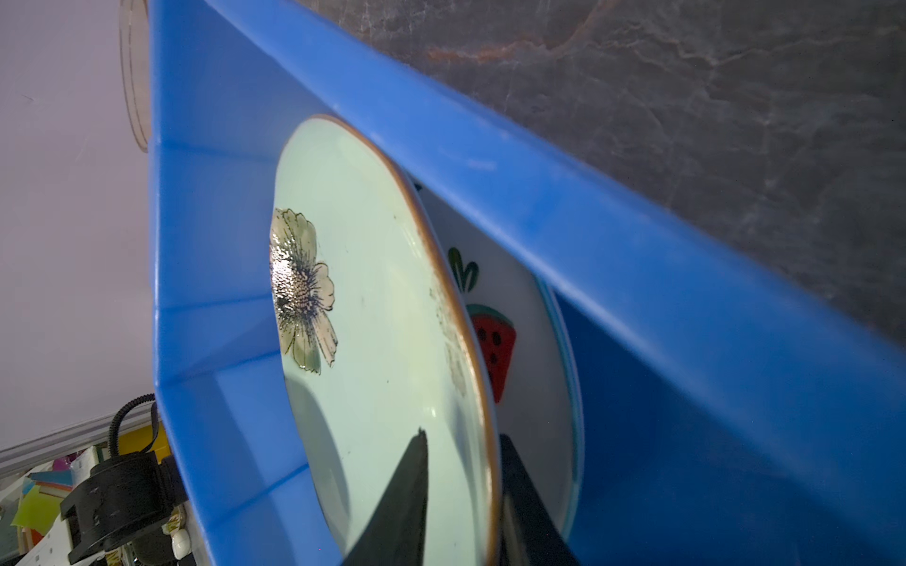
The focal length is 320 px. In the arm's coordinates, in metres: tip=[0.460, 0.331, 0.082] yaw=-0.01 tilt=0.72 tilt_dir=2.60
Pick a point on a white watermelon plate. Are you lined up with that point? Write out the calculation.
White watermelon plate: pixel (520, 343)
Spot straight below the gripper: (500, 411)
Offset right in the picture ≈ 0.006 m
Offset up in the picture ≈ 0.024 m
Picture right, in the arm's axes = (cos(yaw), sin(yaw)) = (cos(-0.01), sin(-0.01)) = (1.000, -0.010)
Picture up, in the arm's axes = (-sin(yaw), cos(yaw)) = (0.010, 1.000)
Move = offset right * picture right + offset up * picture up = 0.006 * (1.000, -0.010) + 0.024 * (0.010, 1.000) = (0.006, 0.024) m
New position = tip + move = (0.460, 0.331) + (0.006, 0.024) = (0.466, 0.355) m
Distance to move = sqrt(0.006^2 + 0.024^2) = 0.025 m
Lined up (within 0.02 m)? 0.025 >= 0.02, so no
